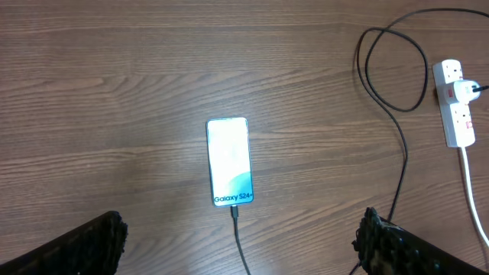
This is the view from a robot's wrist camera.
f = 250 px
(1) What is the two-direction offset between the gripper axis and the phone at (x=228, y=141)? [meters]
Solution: Go 0.031 m left and 0.134 m down.
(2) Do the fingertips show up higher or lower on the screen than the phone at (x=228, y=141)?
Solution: The fingertips are lower in the picture.
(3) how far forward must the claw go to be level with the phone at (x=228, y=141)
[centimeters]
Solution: 33.5 cm more.
